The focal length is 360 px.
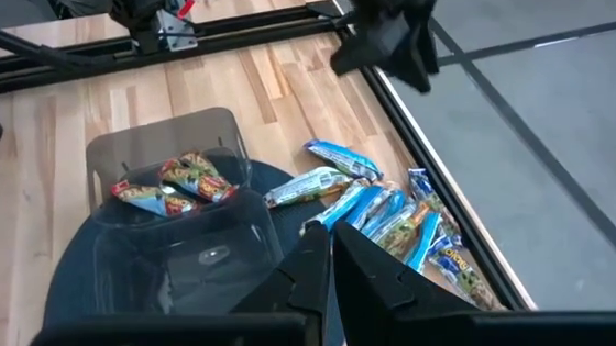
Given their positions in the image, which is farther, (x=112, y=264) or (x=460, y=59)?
(x=460, y=59)

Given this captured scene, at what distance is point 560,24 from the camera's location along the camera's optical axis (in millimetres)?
2263

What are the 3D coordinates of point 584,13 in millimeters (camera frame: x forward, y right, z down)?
(2335, 1785, -1028)

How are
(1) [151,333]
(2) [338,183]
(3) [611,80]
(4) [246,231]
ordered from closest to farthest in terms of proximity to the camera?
(1) [151,333], (4) [246,231], (2) [338,183], (3) [611,80]

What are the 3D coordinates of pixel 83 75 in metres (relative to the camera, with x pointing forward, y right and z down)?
(0.635, -0.402, -0.175)

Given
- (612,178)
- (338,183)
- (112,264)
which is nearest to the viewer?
(112,264)

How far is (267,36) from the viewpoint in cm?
71.2

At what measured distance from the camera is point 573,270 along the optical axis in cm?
136.7

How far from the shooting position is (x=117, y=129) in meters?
0.582

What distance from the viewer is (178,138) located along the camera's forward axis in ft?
1.706

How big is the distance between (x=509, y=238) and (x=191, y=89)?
52.82 inches

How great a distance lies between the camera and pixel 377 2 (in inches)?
12.53

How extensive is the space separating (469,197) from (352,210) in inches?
47.01

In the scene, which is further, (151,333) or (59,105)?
(59,105)

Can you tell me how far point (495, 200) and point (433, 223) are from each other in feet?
4.026

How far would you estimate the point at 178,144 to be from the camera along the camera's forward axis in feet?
1.728

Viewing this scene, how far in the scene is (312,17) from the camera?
753 mm

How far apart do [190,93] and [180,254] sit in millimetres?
299

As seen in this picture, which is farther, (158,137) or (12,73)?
(12,73)

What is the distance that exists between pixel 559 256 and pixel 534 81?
3.348 ft

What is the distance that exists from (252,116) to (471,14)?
219.8cm

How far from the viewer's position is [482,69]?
1.985 metres

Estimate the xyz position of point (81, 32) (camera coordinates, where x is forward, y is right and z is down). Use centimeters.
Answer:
(70.4, -44.7, -27.8)
